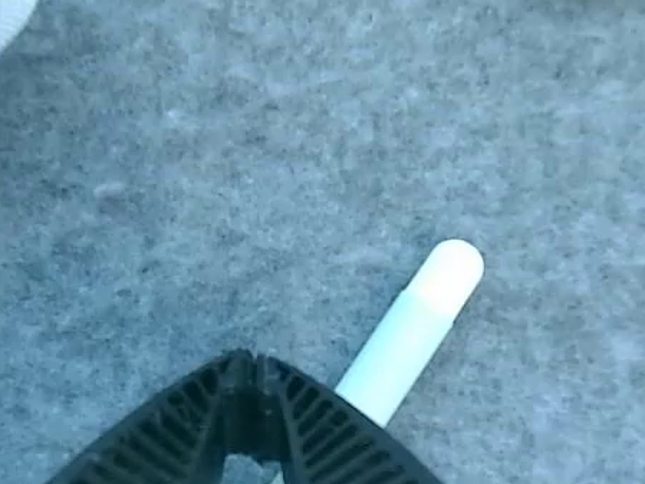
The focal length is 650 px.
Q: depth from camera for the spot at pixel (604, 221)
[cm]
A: 13.9 cm.
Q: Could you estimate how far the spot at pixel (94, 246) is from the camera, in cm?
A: 14.1 cm.
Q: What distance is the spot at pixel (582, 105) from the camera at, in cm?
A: 14.3 cm.
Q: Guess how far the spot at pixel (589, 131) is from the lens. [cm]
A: 14.2 cm.
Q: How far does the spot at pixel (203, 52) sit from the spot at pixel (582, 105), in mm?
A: 84 mm.
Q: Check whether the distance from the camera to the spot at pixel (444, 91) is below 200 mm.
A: Yep.
